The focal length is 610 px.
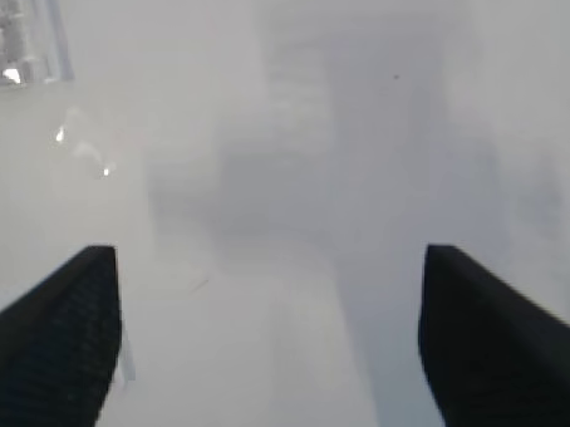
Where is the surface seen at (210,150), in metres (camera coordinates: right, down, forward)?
(-0.030, -0.025, 0.244)

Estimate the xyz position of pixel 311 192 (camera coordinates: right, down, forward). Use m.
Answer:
(0.011, -0.009, 0.251)

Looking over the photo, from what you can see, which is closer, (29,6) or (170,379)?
(29,6)

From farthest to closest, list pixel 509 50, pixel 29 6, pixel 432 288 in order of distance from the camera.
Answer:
pixel 509 50 → pixel 29 6 → pixel 432 288

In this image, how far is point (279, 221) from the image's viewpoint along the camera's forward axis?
252 millimetres

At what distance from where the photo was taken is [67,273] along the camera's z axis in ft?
0.346

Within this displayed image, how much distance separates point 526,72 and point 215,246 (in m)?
0.147

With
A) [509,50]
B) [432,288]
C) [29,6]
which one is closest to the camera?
[432,288]

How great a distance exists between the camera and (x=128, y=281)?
25.0 centimetres

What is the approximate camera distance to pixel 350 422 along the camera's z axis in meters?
0.271

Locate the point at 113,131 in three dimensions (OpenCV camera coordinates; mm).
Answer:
(-67, -32, 238)

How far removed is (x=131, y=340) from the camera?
255 millimetres

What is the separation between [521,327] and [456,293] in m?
0.017

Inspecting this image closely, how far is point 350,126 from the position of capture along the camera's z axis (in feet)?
0.814

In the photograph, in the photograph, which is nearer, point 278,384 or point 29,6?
point 29,6

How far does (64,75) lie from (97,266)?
148mm

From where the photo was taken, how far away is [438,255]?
0.114 m

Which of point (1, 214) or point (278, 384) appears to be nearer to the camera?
point (1, 214)

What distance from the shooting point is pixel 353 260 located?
0.258 meters

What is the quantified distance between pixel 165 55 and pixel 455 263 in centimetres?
16.3

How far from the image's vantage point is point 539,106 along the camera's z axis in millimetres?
255

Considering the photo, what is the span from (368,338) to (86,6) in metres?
0.176

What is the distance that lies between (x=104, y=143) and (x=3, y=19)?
0.060m
